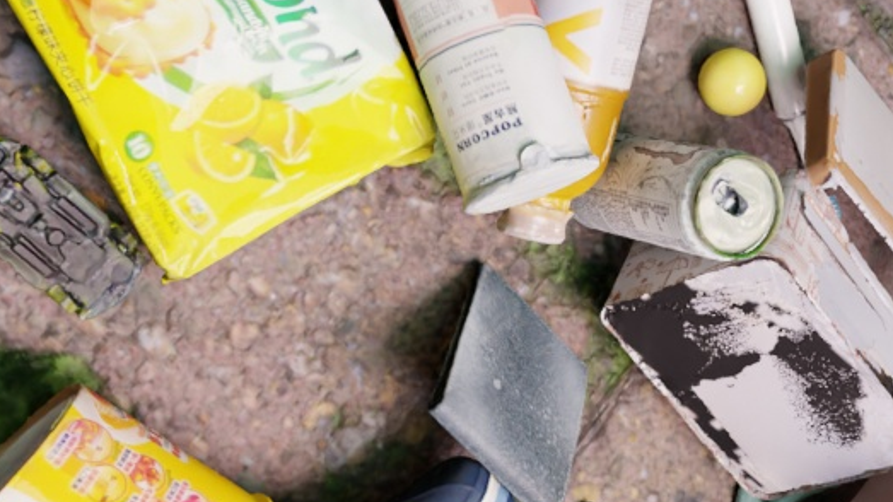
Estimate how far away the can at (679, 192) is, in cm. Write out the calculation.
Edge pixels: (603, 173), (782, 219)
Actual size ≈ 10.1 cm
Apparent size = √((782 − 603)² + (219 − 173)²) = 185 px
Focal length ≈ 1570 px
Distance = focal length × actual size ÷ apparent size = 1570 × 10.1 ÷ 185 = 85.7 cm
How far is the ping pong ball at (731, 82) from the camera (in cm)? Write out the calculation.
Edge pixels: (696, 82), (767, 82)
Actual size ≈ 4.2 cm
Apparent size = 767 − 696 = 71 px
Distance = focal length × actual size ÷ apparent size = 1570 × 4.2 ÷ 71 = 92.9 cm
